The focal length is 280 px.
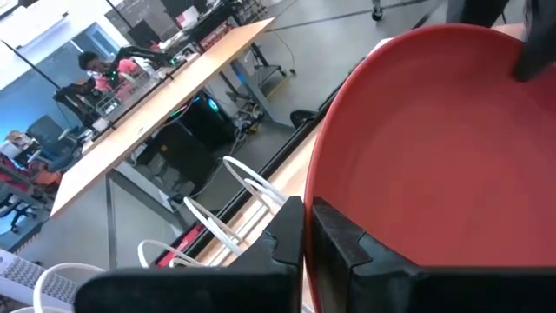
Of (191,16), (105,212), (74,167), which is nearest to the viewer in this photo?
(74,167)

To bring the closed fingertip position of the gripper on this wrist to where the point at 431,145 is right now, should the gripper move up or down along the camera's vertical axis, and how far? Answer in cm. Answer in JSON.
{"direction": "up", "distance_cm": 2.6}

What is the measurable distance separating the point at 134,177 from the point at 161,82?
801 millimetres

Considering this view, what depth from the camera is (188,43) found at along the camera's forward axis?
270.4cm

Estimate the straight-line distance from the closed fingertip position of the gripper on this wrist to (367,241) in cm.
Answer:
4.2

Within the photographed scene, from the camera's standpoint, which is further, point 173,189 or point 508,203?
point 173,189

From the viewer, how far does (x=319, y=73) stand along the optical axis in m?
2.737

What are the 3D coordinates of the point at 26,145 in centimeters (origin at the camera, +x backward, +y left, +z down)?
(-405.0, 369.4, -19.5)

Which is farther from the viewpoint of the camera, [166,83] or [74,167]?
[166,83]

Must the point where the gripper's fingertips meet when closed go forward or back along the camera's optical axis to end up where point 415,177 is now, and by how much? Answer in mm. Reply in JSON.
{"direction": "forward", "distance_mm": 34}

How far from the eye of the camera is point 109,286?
0.035 m

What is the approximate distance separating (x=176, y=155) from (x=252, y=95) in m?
0.784

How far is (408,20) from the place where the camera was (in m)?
2.504

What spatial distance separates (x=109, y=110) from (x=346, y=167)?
254.8cm

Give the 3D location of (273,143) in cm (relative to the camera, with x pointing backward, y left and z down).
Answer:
(-234.1, 6.1, -13.3)

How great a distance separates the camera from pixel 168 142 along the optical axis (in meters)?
2.221

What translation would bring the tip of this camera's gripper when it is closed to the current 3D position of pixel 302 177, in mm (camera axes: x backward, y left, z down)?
(-429, -32, 17)

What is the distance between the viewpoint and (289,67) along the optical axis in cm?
316.3

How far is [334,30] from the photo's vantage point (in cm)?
326.7

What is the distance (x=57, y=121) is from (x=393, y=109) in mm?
5189

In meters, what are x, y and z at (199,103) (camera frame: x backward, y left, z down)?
(-2.470, 0.713, -0.484)

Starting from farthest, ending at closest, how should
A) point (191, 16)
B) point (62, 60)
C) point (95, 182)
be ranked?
point (62, 60) → point (191, 16) → point (95, 182)

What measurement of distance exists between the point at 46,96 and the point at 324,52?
3.842 m

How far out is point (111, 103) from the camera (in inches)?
88.64

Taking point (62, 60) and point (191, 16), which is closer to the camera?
point (191, 16)

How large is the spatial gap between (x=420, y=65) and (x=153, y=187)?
2612mm

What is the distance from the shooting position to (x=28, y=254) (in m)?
3.644
